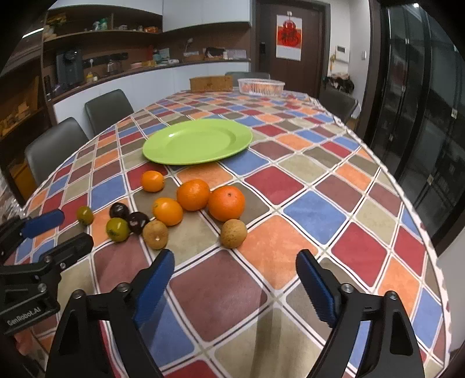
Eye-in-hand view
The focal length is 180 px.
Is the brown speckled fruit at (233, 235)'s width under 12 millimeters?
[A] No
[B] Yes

A

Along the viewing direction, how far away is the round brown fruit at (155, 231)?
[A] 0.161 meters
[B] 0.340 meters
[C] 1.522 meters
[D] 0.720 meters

A

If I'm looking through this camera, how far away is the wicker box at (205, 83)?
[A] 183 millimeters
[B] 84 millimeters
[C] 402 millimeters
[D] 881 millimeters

D

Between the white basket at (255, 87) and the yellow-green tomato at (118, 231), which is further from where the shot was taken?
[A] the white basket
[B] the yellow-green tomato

A

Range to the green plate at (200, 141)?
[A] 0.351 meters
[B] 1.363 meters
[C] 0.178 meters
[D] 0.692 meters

A

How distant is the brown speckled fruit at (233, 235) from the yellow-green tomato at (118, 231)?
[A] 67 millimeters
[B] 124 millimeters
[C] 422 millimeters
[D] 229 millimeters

B

